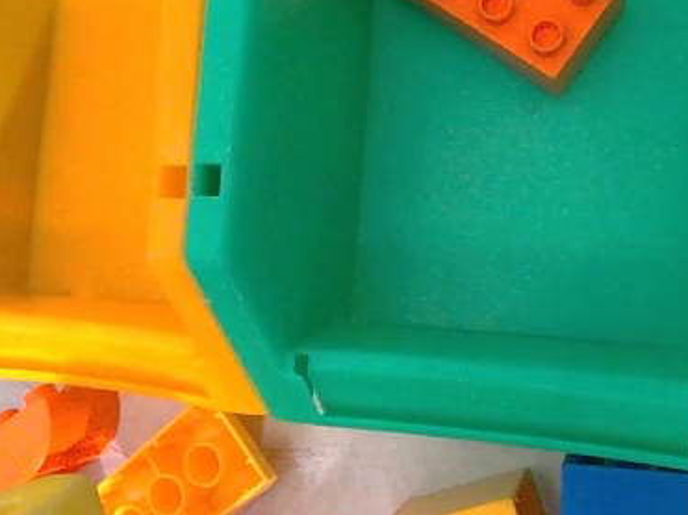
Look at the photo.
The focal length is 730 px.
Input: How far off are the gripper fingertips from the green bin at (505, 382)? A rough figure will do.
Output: 7 centimetres
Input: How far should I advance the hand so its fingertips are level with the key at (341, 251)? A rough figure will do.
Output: can't see any key
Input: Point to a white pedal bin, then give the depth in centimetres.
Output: white pedal bin not visible
